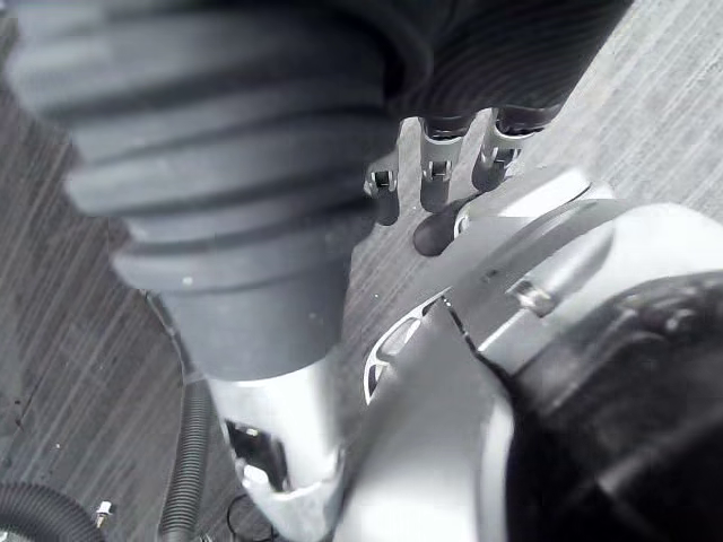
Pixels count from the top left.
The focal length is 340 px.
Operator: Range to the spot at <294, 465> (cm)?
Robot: It's 5.3 centimeters away.
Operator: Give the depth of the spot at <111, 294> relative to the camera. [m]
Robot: 0.729 meters.
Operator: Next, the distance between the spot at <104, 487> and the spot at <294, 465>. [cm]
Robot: Best guess: 106.6 centimeters.
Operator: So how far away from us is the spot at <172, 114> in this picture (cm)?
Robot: It's 3.7 centimeters away.
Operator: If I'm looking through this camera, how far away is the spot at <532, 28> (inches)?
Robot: Close to 2.7 inches.
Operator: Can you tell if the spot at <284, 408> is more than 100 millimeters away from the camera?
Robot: No.
